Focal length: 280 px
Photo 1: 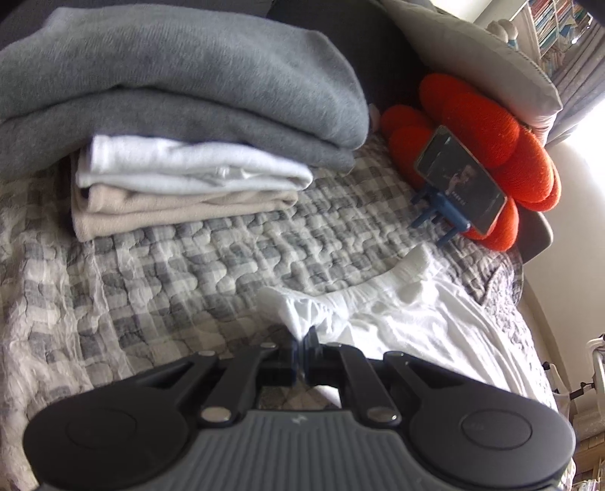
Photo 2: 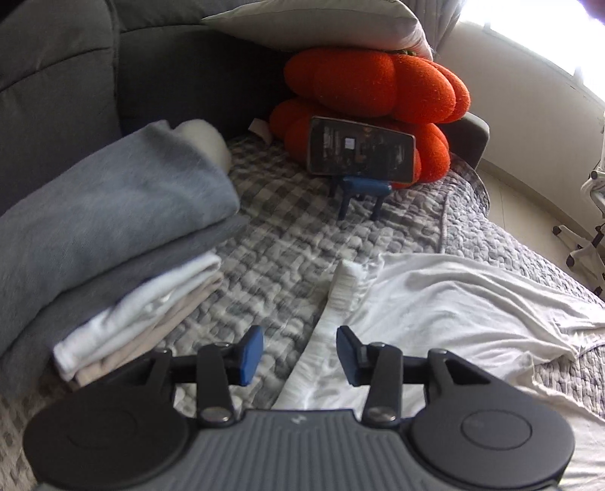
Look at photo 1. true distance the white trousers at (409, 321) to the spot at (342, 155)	153 millimetres
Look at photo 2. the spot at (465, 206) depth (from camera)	476 millimetres
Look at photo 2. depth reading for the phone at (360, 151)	351 millimetres
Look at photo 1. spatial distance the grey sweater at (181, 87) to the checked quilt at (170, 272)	120 millimetres
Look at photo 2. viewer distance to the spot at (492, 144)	1579 millimetres
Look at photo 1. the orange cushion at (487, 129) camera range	320 millimetres
